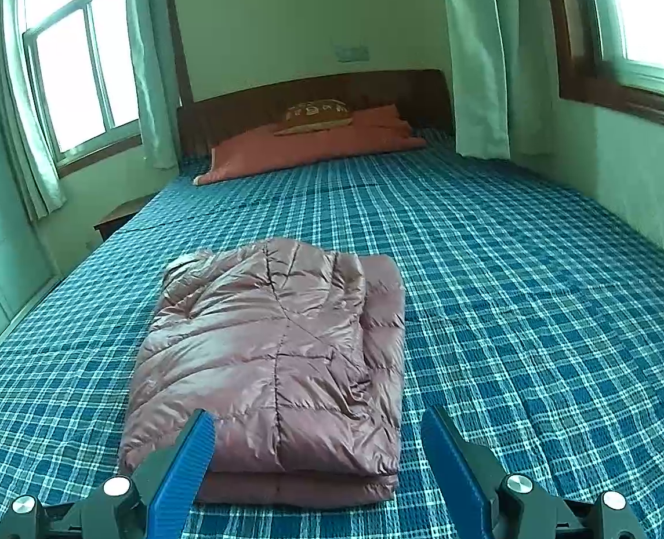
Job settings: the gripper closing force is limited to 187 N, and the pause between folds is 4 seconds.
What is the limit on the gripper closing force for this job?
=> 187 N
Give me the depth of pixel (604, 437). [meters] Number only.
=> 0.258
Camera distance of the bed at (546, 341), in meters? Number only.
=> 0.398
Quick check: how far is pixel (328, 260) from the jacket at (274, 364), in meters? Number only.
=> 0.192
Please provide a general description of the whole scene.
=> The photo shows a bedroom with a large bed covered in blue and white plaid fabric, on which a folded, quilted mauve item lies between two gripper jaws. A reddish-orange pillow or cushion and a smaller patterned one rest near the wooden headboard. Windows with pale curtains are visible on both sides of the room.
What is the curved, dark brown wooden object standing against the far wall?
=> A headboard
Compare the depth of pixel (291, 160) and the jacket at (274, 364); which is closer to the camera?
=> jacket at (274, 364)
